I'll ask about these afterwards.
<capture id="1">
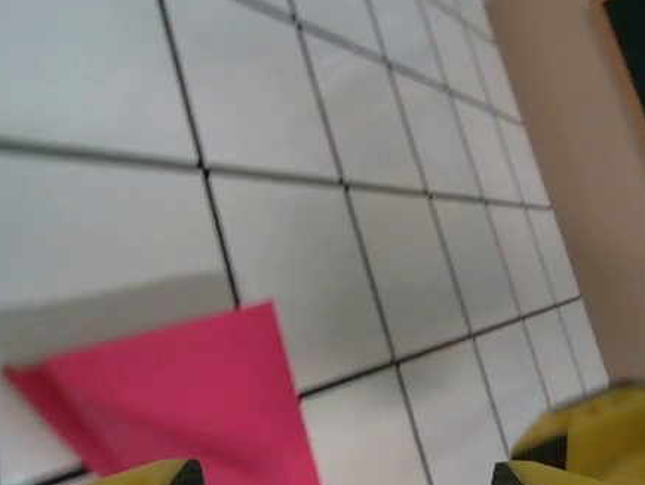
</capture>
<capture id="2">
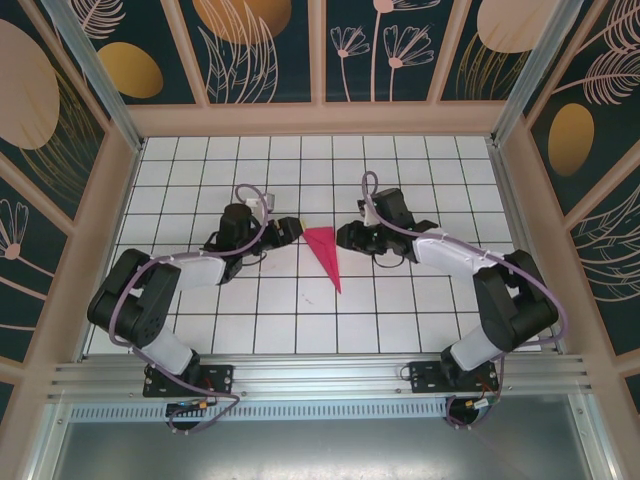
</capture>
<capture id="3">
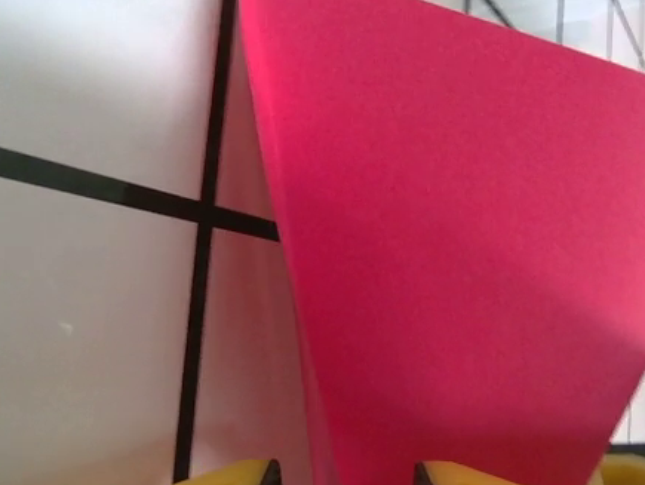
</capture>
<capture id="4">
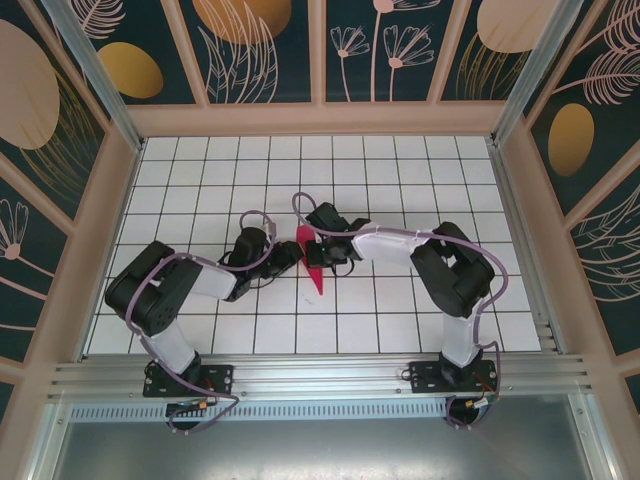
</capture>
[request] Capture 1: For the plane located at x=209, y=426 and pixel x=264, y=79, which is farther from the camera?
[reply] pixel x=264, y=79
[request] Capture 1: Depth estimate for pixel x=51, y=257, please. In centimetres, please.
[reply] roughly 18.1 cm
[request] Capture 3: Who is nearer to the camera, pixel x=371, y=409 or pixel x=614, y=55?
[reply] pixel x=371, y=409
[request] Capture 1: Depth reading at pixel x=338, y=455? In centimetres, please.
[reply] roughly 24.7 cm
